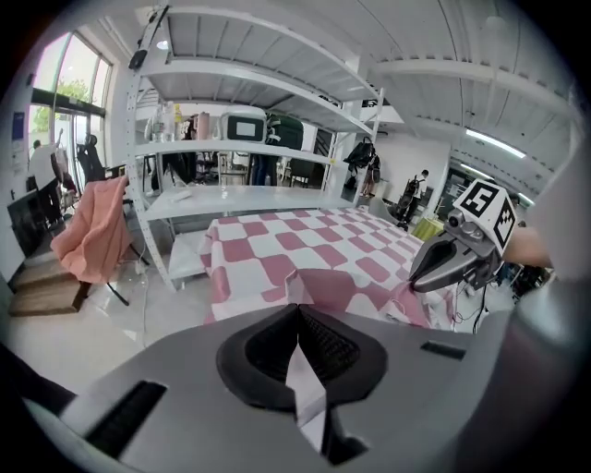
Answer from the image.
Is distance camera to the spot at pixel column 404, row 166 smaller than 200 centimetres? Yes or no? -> no
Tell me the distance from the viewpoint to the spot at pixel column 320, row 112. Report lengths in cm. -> 97.3
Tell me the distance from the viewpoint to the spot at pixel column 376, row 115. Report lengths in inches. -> 43.9
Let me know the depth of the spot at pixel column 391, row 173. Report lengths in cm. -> 395.2
